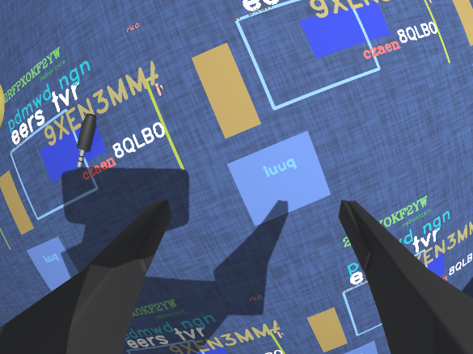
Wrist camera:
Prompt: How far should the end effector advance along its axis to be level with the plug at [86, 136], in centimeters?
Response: 5.1 centimeters in the pointing direction.

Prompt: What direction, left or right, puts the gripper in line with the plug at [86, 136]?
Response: Left, no doubt.

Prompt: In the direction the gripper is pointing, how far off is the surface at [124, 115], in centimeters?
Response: 6.3 centimeters ahead.

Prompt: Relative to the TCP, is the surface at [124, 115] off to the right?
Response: No

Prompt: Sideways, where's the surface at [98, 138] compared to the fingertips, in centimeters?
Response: From here, 10.6 centimeters to the left.

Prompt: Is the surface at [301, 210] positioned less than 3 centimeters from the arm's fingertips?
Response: No

